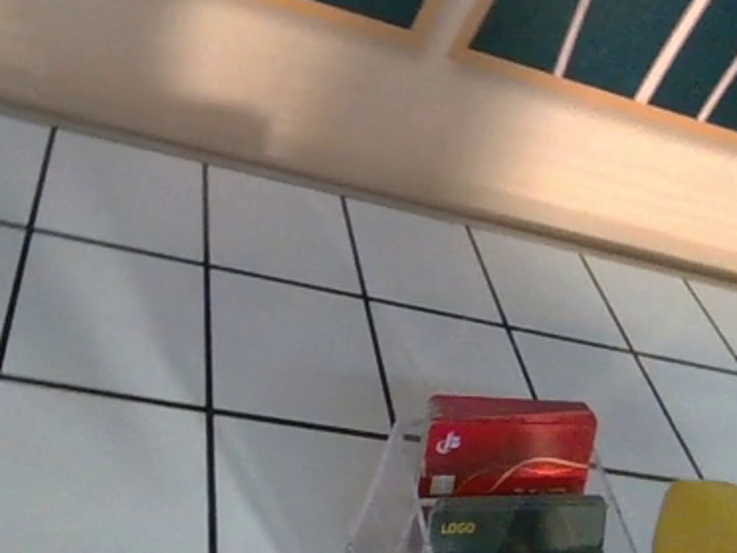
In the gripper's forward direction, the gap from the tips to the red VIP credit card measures 18.0cm.
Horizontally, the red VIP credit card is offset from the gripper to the right.
